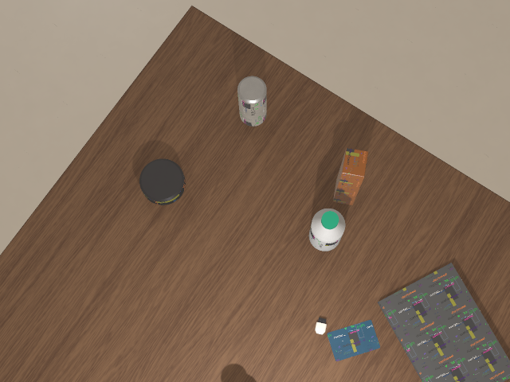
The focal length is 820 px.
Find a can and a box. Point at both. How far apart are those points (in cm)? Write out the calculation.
Can: at (253, 100), depth ≈ 147.9 cm
Box: at (350, 176), depth ≈ 138.3 cm
Offset in the image plane ≈ 21.5 cm
Depth offset = 147.9 - 138.3 = 9.6 cm
Distance = √(offset in the image plane² + depth offset²) = √(21.5² + 9.6²) = 23.5 cm
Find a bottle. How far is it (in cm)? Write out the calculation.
Pixel: (327, 229)
Edges: (310, 224), (341, 234)
Span in pixels = √((341 - 310)² + (234 - 224)²) = 33 px
Actual span ≈ 5.8 cm
Depth = focal length × actual span / span in pixels = 820 × 5.8 / 33 = 144.1 cm
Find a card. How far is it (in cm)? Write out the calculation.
Pixel: (353, 341)
Edges: (331, 347), (376, 333)
Span in pixels = √((376 - 331)² + (347 - 333)²) = 47 px
Actual span ≈ 8.5 cm
Depth = focal length × actual span / span in pixels = 820 × 8.5 / 47 = 148.3 cm
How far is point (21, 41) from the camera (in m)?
2.370
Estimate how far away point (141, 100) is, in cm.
162.5
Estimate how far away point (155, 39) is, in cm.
236.6
